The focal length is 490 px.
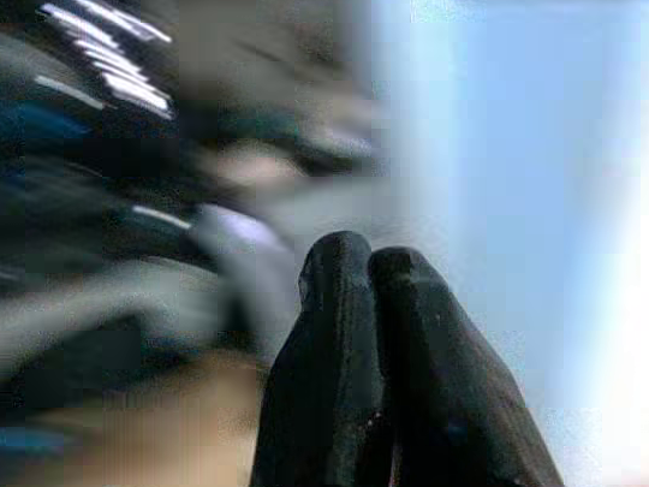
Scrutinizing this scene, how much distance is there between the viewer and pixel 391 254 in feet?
0.274

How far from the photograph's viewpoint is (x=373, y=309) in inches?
2.81

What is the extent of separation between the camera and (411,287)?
7.3cm

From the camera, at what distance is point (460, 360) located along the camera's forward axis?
63 millimetres

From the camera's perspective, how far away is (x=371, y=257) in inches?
3.38

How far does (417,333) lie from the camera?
0.066m

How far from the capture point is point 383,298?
75mm

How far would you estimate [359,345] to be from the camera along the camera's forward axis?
6.4 cm

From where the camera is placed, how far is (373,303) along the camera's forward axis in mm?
73
